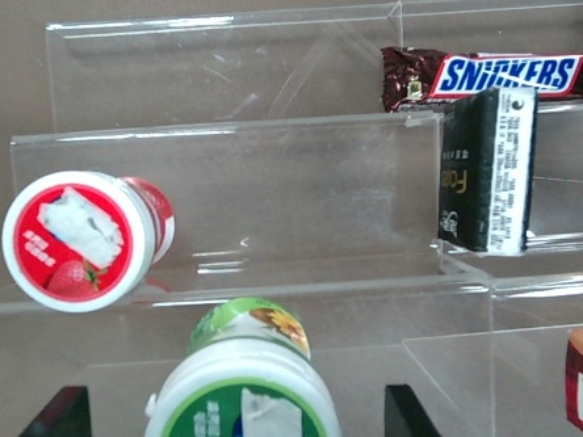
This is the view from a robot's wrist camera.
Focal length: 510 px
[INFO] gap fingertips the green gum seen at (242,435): 0.024 metres
